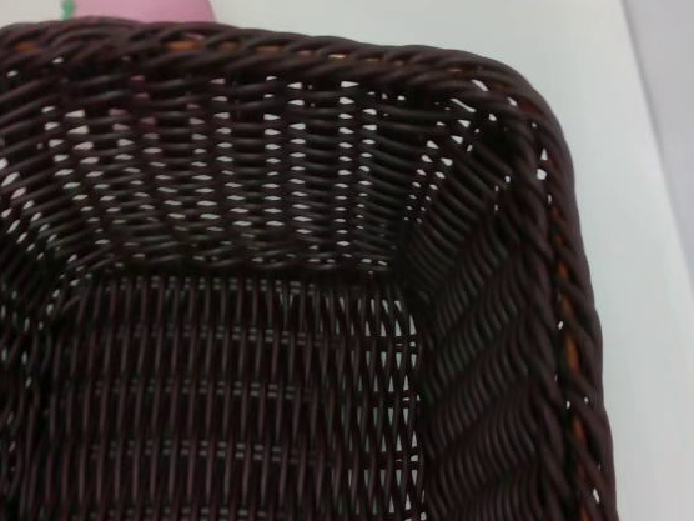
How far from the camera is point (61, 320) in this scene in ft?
1.02

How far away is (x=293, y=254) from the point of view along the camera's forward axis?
1.061ft

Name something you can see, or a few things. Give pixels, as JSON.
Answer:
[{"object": "basket", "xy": [321, 53]}]

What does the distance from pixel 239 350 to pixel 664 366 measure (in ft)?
0.61

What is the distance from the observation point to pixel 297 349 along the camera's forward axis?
0.32 m

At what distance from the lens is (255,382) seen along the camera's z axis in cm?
30.7

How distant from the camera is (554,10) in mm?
424

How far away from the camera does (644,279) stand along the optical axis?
354mm

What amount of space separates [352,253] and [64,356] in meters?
0.12

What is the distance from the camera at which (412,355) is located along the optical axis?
320mm

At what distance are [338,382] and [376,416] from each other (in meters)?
0.02

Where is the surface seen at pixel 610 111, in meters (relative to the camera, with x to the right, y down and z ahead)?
(0.138, -0.078, 0.398)

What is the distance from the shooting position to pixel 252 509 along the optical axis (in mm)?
285

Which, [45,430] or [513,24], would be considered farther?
[513,24]

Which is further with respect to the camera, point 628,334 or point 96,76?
point 628,334

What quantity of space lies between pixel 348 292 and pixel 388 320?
2.1 centimetres

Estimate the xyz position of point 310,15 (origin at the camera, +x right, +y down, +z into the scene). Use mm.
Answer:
(-18, -122, 379)
